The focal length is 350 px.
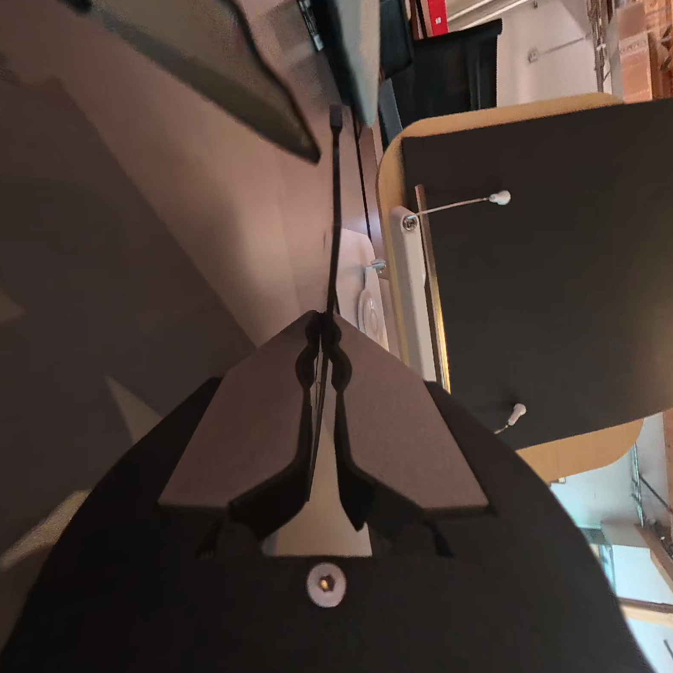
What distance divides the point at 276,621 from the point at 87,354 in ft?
0.40

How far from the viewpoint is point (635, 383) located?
0.35 meters

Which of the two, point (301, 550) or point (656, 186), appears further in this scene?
point (656, 186)

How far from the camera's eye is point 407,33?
1.439ft

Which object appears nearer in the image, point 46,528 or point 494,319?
point 46,528

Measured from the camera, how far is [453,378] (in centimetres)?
31.0

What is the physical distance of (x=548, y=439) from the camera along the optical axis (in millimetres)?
339

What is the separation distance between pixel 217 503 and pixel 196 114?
0.707 ft

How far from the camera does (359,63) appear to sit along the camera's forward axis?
0.09 m

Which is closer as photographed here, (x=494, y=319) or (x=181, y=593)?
(x=181, y=593)

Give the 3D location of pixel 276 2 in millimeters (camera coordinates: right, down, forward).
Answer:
(-53, -292, 313)

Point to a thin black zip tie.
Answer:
(338, 212)

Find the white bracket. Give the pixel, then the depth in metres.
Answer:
(407, 274), 0.273 metres

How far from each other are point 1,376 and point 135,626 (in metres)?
0.10

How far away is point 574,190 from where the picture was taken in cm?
30.7

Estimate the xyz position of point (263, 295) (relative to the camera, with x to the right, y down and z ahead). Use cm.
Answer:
(-5.1, -2.8, 24.0)

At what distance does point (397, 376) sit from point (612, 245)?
1.102ft

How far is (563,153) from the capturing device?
0.985 feet

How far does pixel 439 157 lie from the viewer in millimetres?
282
